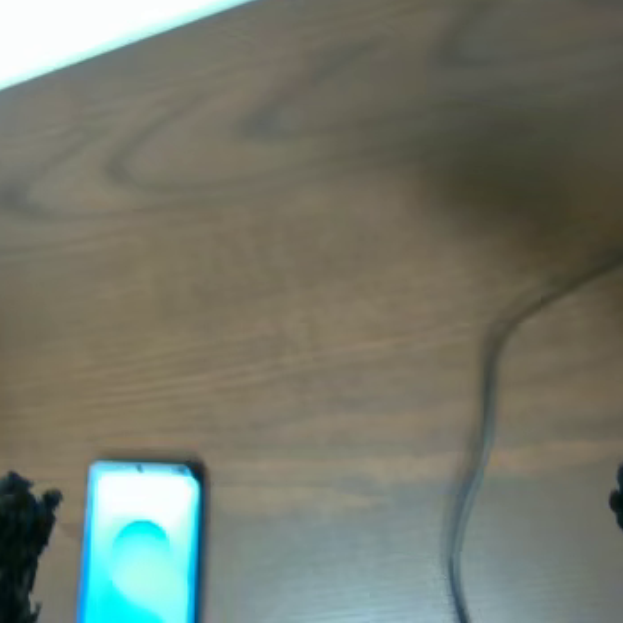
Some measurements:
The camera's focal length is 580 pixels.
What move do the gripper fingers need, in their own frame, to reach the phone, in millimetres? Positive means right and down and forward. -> -97, 196, 177
